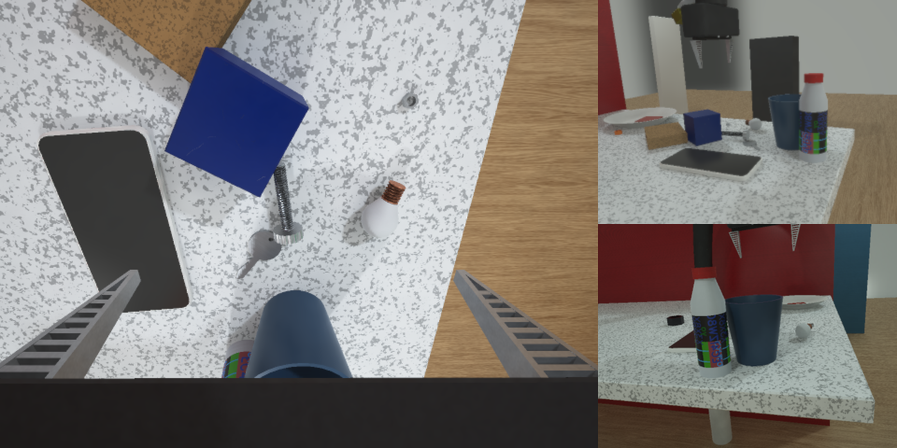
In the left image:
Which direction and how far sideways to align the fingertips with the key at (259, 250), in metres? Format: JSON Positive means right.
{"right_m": -0.032}
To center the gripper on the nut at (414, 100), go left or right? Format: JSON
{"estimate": "right"}
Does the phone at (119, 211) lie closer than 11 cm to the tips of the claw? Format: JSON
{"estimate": false}
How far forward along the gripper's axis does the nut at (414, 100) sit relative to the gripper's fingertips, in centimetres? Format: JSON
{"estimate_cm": 16.0}
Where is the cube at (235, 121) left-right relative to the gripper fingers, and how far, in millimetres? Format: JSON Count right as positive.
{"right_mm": -33}
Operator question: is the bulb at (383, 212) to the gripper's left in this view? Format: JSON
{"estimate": false}
